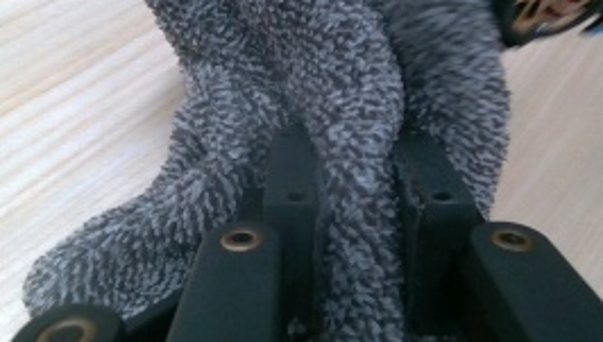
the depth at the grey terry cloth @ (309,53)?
around 9.5 cm
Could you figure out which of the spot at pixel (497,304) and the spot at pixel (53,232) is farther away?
the spot at pixel (53,232)
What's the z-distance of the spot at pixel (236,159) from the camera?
around 10.3 cm
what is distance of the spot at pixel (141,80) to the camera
around 16.3 cm
